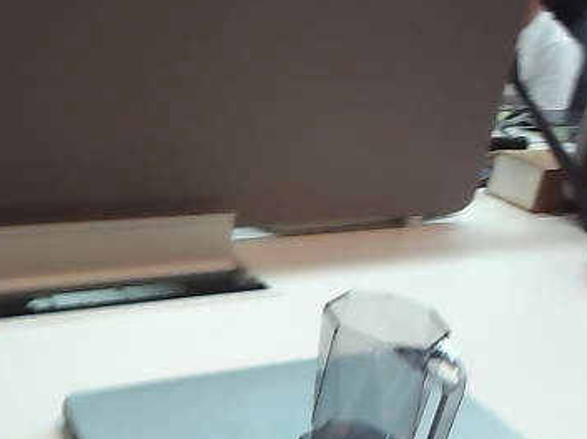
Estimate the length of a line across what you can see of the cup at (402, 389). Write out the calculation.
Physical size: about 9.2 cm
Endpoints: (317, 372), (459, 401)
Size in pixels = sqrt((459 - 317)^2 + (401 - 372)^2) = 145 px
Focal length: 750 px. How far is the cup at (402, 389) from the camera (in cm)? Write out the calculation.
Distance = focal length * physical size / size in pixels = 750 * 9.2 / 145 = 47.6 cm
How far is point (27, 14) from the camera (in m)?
0.709
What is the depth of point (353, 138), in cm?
94.4
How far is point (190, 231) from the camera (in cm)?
86.3
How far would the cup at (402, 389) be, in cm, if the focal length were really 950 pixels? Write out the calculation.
Distance = focal length * physical size / size in pixels = 950 * 9.2 / 145 = 60.3 cm
